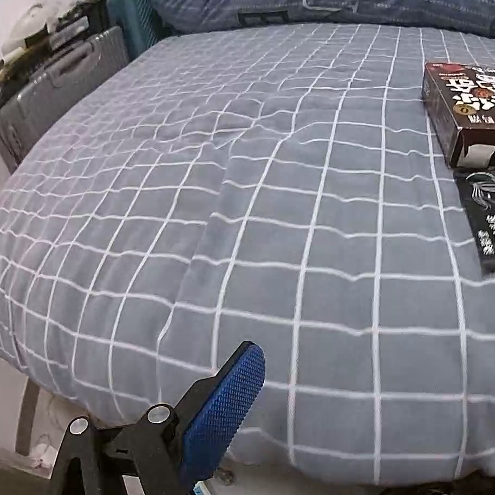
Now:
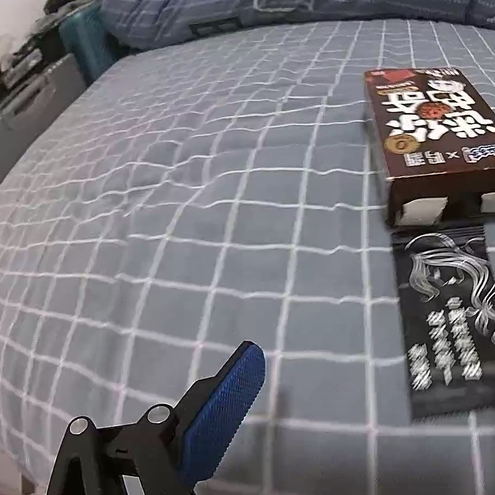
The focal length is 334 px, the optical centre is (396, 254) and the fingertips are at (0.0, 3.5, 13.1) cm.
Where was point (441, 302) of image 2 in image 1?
[494, 211]
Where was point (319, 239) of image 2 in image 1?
[399, 171]
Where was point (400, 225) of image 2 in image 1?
[460, 165]
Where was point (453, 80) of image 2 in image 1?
[493, 75]
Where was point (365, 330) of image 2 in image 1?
[442, 224]
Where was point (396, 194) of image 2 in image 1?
[463, 138]
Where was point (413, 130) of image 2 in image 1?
[471, 103]
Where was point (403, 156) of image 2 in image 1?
[467, 116]
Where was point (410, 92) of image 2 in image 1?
[464, 80]
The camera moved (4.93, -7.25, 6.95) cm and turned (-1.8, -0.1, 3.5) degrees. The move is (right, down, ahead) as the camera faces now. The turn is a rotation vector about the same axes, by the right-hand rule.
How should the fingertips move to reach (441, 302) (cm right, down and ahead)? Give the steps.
Match in image 1: (494, 211)
Lens distortion: small
Without the rotation = (494, 211) rotated by (1.8, 0.1, -3.5) degrees = (492, 194)
Disparity in y = 194 − 302 = -108 px
Pixels from centre = 194 − 254 = -60 px
Depth = (focal length × move down − pixels from centre × move ahead) / disparity = (334 × (-7.25) − (-60) × 6.95) / (-108) = (-2421.5 − (-417)) / (-108) = -2004.5 / (-108) = 18.6 cm
Right of the camera = (x − centre x) × depth / focal length = (441 − 396) × 18.6 / 334 = 2.5 cm
Down from the camera = (y − centre y) × depth / focal length = (302 − 254) × 18.6 / 334 = 2.7 cm
From the fingertips = (right, down, depth) − fingertips = (2.5, 2.7, 18.6) − (0.0, 3.5, 13.1) = (2.5, -0.8, 5.5) cm
Is that point where the fingertips would close? no
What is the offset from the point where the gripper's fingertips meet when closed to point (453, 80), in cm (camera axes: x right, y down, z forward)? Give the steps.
Match in image 1: (493, 75)
Lens distortion: too large to triangulate
Depth by eye ≈ 25.8 cm
Right of the camera ≈ 4.9 cm
Down from the camera ≈ -15.1 cm
From the fingertips = (right, down, depth) − fingertips = (4.9, -15.1, 25.8) − (0.0, 3.5, 13.1) = (4.9, -18.6, 12.7) cm
Is that point where the fingertips would close? no
